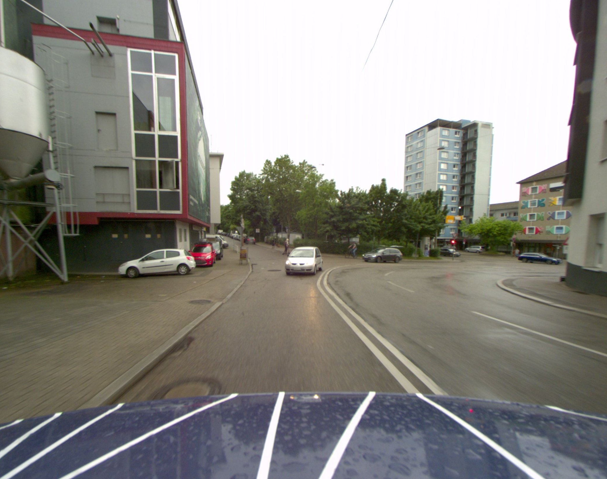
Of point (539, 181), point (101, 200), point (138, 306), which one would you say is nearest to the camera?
point (138, 306)

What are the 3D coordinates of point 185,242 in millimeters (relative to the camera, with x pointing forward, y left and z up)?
(19943, 9212, -229)

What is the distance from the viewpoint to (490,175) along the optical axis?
2890 inches

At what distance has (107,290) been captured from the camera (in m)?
10.3

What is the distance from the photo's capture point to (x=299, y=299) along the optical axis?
836 cm

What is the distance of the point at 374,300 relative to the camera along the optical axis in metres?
8.19

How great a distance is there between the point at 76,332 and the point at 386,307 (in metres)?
7.11

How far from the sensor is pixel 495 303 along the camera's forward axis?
8.44 metres

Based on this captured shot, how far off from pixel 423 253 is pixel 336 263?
23018 mm

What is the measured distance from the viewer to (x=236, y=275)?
50.7 ft

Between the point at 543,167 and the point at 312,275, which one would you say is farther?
the point at 543,167

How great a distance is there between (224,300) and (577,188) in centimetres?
1457

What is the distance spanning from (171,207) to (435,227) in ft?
119

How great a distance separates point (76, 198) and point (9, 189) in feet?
12.8

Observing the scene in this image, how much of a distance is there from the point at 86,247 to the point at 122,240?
79.4 inches

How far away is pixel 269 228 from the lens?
212 ft

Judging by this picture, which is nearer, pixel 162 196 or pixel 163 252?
pixel 163 252

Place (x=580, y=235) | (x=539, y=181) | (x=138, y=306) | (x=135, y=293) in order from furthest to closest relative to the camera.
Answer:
(x=539, y=181) > (x=580, y=235) > (x=135, y=293) > (x=138, y=306)

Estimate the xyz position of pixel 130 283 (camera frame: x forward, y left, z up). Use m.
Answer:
(12.27, 8.45, -2.15)

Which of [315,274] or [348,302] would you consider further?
[315,274]

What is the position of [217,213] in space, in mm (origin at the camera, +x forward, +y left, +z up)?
(44005, 14460, 4273)

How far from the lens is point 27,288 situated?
10865 millimetres

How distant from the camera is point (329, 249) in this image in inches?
1408
